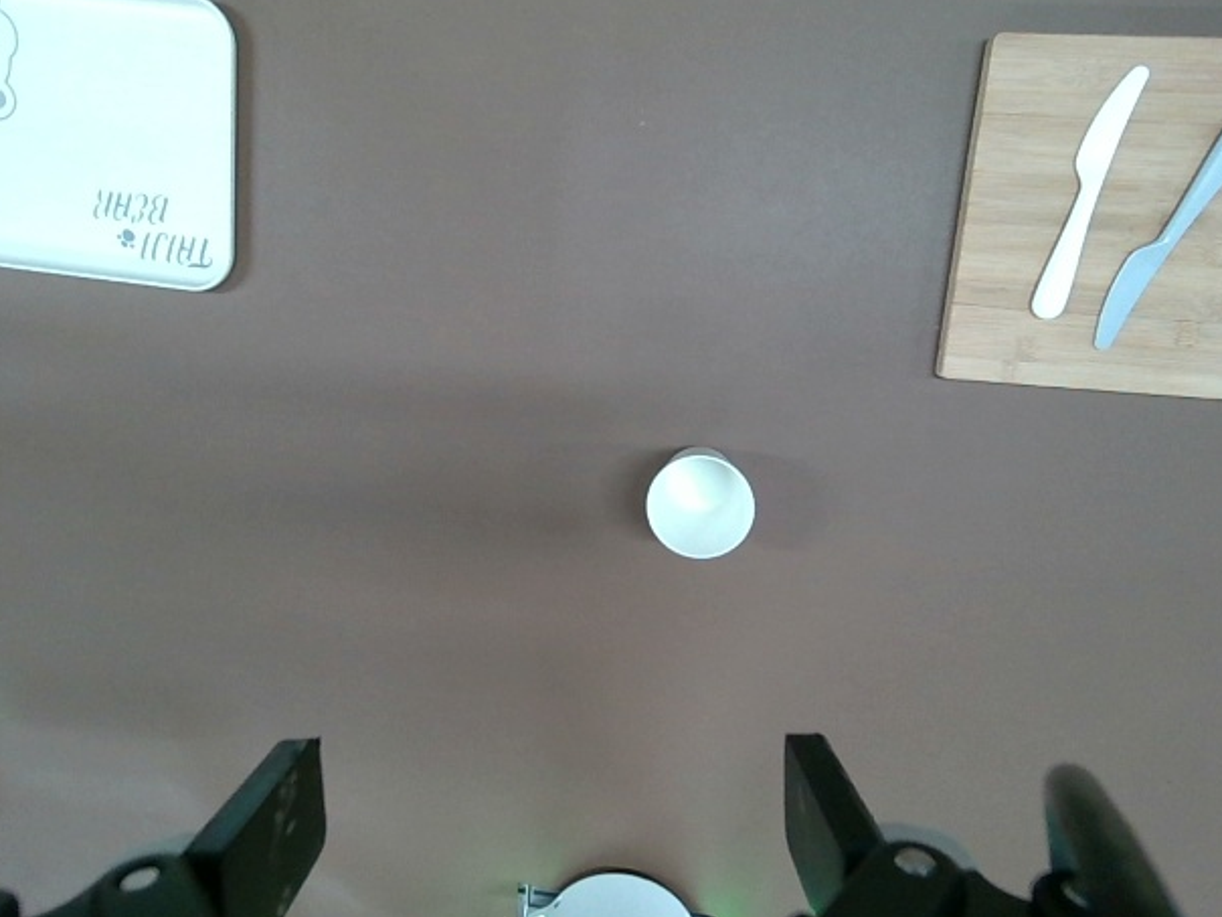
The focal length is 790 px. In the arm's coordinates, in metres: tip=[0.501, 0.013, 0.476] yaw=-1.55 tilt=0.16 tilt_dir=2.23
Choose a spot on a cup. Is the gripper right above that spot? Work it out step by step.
Cup: pixel (703, 498)
Where the gripper would land: (663, 412)
Gap right in the picture ≈ 0.032 m
Gap up in the picture ≈ -0.062 m
Picture right, in the arm's axes = (cos(yaw), sin(yaw)) = (cos(-1.55), sin(-1.55)) = (0.021, -1.000)
Picture up, in the arm's axes = (-sin(yaw), cos(yaw)) = (1.000, 0.021)
Move = gap right × picture right + gap up × picture up = 0.032 × (0.021, -1.000) + (-0.062) × (1.000, 0.021) = (-0.061, -0.033) m
Goal = tip + move = (0.501, 0.013) + (-0.061, -0.033) = (0.440, -0.020) m
Distance to move = √((-0.061)² + (-0.033)²) = 0.069 m
Lined up (within 0.02 m)? 0.069 ≥ 0.02, so no
